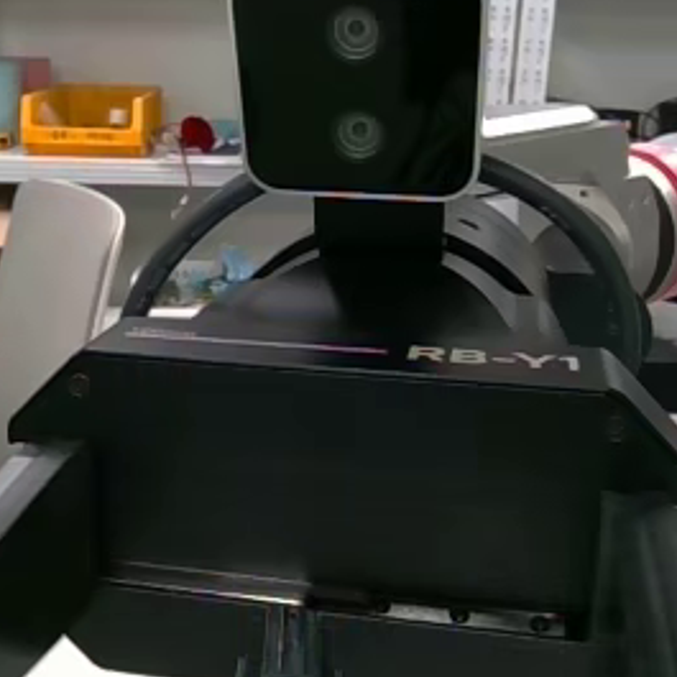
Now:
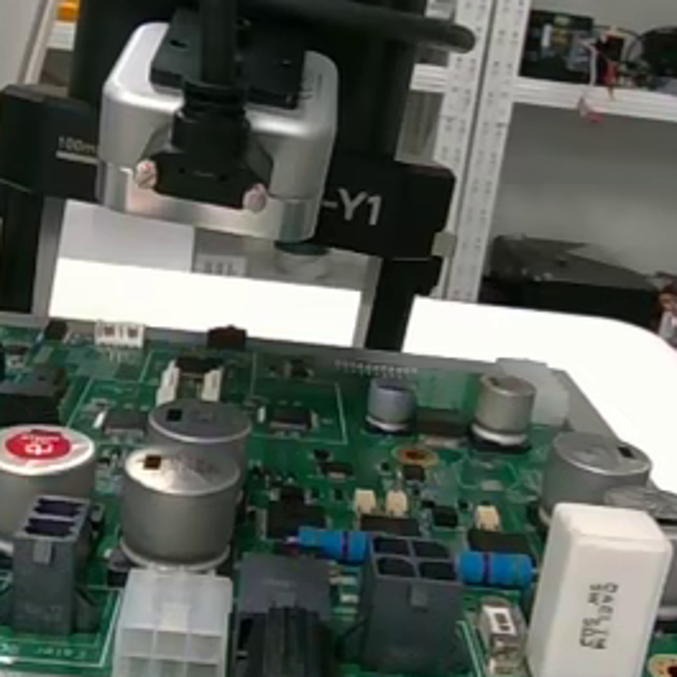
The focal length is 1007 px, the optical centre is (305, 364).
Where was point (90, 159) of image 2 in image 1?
out of view
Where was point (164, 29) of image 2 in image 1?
out of view
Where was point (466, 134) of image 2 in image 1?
hidden
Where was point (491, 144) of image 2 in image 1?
hidden
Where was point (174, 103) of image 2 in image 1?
out of view
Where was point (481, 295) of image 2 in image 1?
hidden
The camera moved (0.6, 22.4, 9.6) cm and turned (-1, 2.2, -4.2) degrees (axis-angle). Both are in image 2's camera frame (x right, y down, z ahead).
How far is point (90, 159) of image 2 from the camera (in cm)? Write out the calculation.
In image 1: out of view, so can't triangulate
Depth by eye ≈ 23.9 cm
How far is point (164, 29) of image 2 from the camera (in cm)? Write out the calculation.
In image 1: out of view, so can't triangulate
Depth by eye ≈ 18.2 cm
